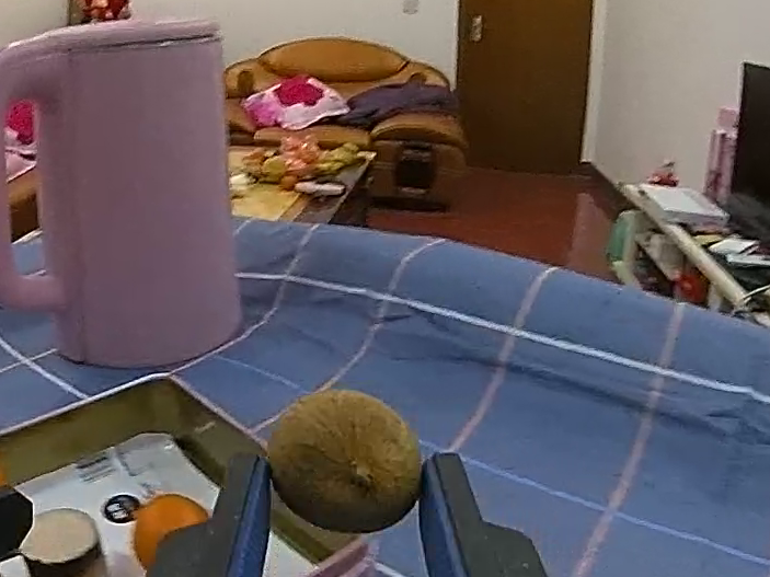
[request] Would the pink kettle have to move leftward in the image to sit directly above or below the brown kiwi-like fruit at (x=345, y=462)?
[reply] no
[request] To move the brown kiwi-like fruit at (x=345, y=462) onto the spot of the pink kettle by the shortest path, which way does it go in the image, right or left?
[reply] left
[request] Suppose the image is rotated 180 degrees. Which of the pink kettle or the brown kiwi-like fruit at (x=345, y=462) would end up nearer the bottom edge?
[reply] the pink kettle
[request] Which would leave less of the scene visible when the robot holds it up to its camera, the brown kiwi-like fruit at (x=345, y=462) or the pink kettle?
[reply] the pink kettle
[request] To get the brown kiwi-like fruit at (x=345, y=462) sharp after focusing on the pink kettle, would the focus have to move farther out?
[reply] no
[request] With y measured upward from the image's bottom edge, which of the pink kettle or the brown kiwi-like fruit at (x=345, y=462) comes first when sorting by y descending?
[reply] the pink kettle
